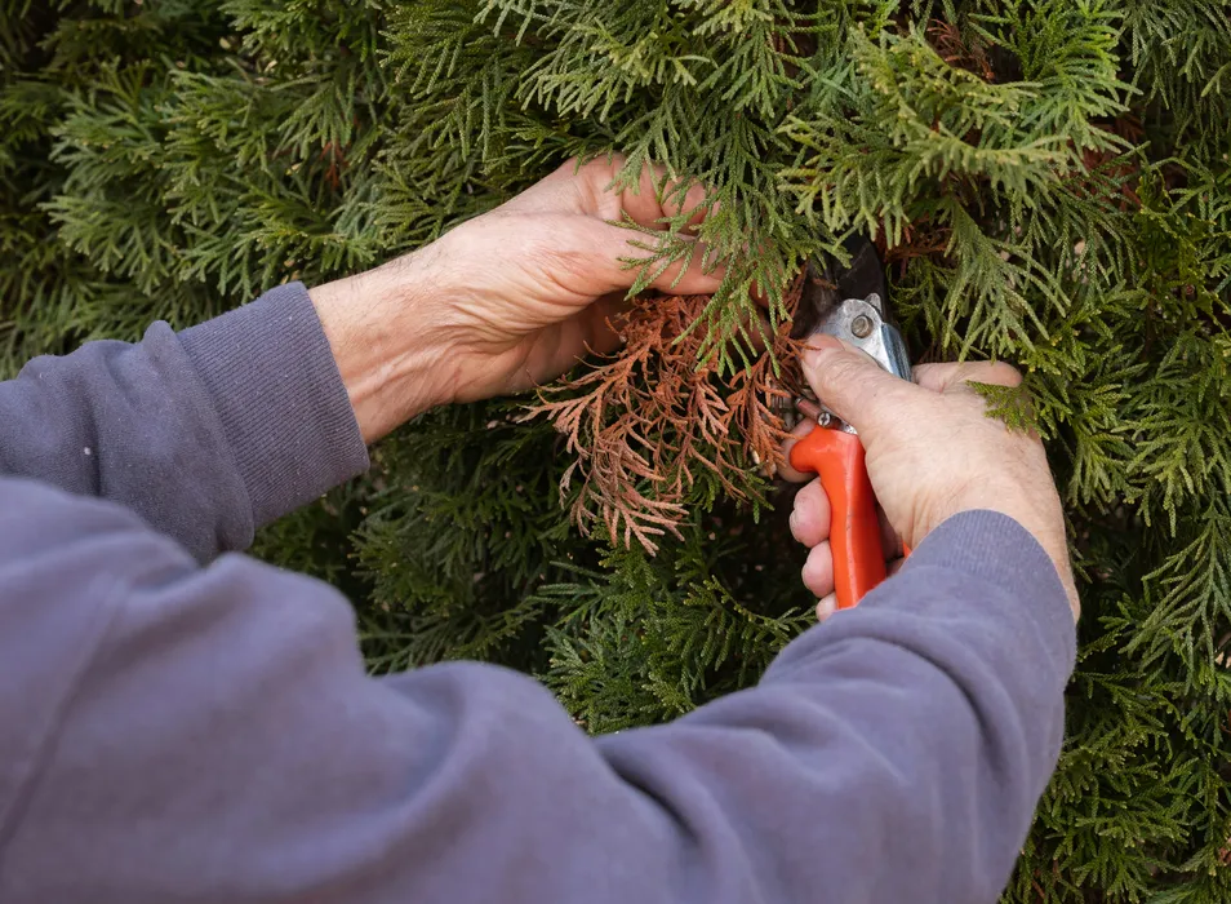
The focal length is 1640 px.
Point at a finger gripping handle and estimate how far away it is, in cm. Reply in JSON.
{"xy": [845, 510], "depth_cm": 81.7}
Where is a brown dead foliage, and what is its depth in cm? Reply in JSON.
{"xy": [666, 420], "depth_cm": 85.8}
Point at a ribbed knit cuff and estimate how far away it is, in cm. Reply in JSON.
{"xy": [278, 399], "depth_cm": 85.4}
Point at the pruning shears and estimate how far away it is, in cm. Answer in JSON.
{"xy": [835, 437], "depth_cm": 82.7}
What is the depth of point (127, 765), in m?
0.551
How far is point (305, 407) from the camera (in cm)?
86.1
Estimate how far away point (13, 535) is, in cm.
56.5
